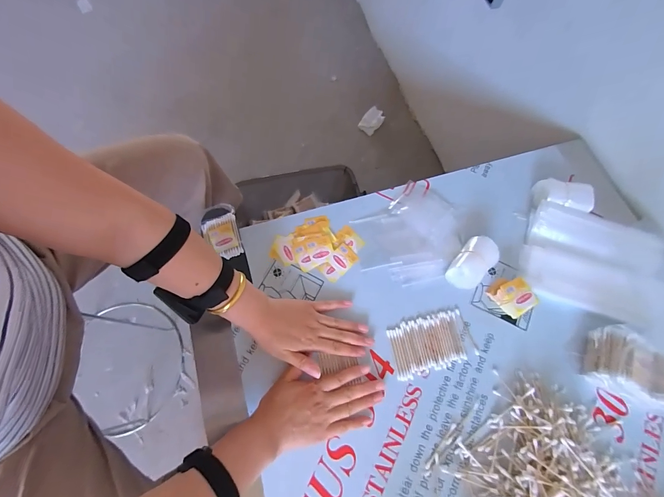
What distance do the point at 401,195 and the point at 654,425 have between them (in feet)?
1.615

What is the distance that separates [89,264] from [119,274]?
0.479 m

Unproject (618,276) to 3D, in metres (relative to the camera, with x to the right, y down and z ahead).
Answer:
(0.464, 0.046, 0.540)

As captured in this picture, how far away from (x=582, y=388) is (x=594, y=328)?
0.094 meters

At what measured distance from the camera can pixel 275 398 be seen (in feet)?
1.376

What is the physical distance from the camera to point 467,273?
505 millimetres

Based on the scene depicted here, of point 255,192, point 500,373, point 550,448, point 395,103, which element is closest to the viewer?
point 550,448

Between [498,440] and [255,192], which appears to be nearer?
[498,440]

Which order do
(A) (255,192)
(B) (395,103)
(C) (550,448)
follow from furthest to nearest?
(B) (395,103)
(A) (255,192)
(C) (550,448)

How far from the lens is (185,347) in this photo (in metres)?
0.883

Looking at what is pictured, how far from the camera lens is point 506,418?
17.83 inches

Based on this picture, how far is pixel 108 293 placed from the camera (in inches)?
36.31

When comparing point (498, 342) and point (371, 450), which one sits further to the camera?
point (498, 342)

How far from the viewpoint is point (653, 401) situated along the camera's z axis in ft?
1.418

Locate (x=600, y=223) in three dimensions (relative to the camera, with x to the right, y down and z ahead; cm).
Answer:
(45.4, -4.3, 56.2)

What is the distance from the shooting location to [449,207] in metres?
0.572

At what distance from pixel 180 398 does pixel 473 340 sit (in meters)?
0.776

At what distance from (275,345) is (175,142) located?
38.4 cm

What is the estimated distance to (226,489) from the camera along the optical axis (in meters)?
0.323

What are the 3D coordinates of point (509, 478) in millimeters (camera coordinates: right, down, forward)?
(228, 298, 422)

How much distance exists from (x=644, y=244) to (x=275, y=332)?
61.8 cm

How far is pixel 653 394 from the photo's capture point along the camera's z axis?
423 millimetres

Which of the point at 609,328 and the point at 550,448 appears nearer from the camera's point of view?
the point at 550,448
